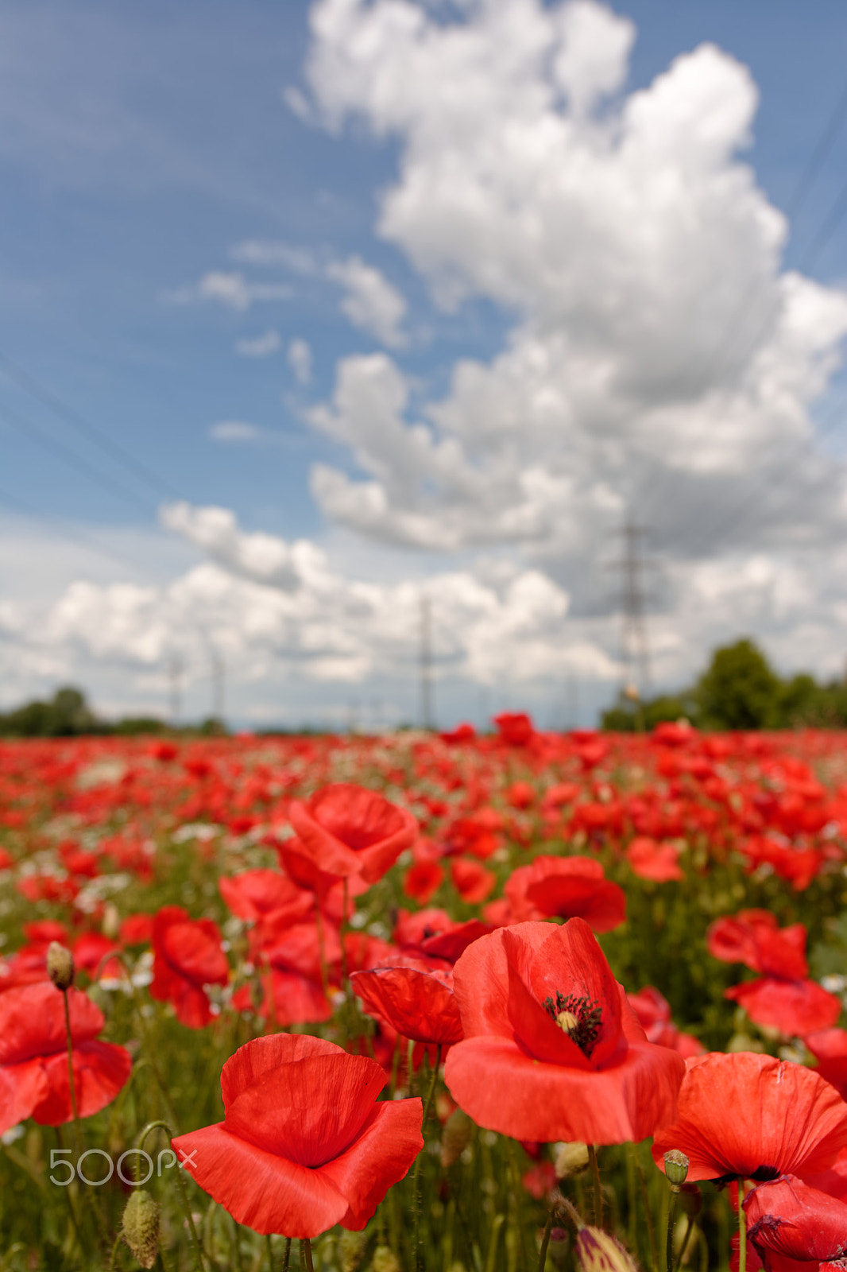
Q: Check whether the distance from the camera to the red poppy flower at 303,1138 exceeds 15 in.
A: no
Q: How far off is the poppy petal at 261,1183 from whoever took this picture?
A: 10.8 in
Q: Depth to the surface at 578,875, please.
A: 16.2 in
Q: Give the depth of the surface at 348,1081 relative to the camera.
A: 11.2 in
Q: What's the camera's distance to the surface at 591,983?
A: 11.5 in
